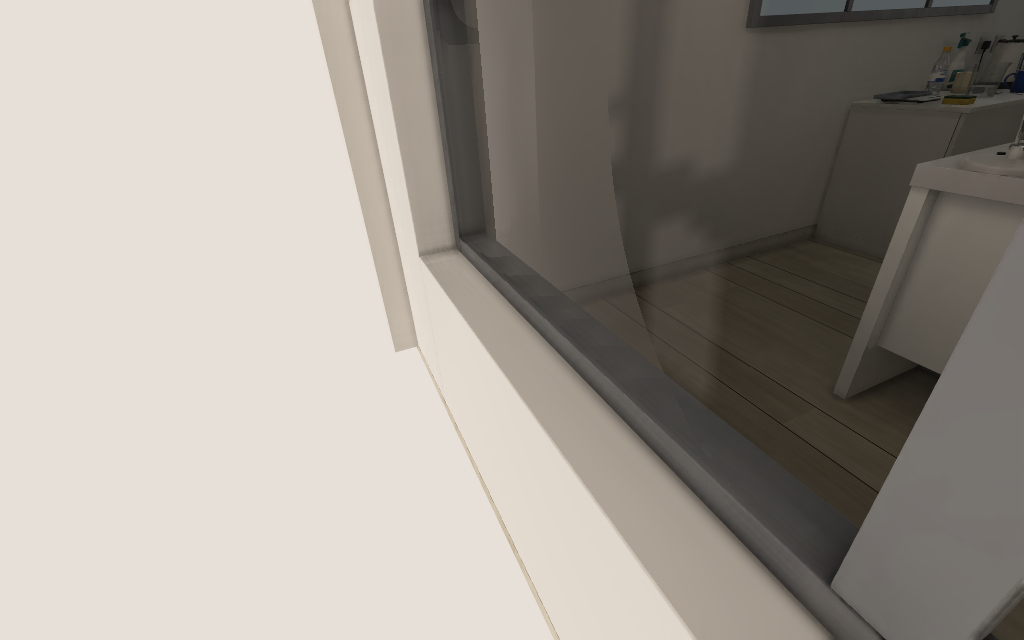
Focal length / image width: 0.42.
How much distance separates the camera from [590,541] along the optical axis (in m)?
0.604

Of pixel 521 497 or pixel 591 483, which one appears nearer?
pixel 591 483

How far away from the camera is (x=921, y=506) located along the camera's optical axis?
1.030 feet

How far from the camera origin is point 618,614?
1.896 ft

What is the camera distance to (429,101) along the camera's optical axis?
113.7cm

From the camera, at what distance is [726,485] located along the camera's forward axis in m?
0.504

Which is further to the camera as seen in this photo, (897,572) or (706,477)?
(706,477)

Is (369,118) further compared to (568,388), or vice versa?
(369,118)

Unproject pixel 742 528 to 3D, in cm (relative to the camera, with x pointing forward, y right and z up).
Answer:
(48.8, 25.3, -22.8)

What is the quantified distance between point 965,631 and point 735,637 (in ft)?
0.566

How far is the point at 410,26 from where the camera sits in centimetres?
105.0

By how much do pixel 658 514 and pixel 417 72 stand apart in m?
1.093

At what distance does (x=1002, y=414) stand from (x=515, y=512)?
0.864 metres

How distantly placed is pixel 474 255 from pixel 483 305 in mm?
215

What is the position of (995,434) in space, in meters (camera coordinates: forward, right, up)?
(0.265, 0.288, -0.068)

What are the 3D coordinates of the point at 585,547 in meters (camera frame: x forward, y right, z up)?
(0.628, 0.104, -0.321)

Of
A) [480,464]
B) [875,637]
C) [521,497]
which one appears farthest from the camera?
[480,464]

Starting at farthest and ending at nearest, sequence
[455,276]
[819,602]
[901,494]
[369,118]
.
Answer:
[369,118], [455,276], [819,602], [901,494]

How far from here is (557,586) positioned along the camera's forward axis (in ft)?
2.694

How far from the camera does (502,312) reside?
986 millimetres

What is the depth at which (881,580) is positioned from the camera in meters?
0.356

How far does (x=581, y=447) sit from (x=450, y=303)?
1.767 ft

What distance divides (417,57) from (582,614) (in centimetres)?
122.2
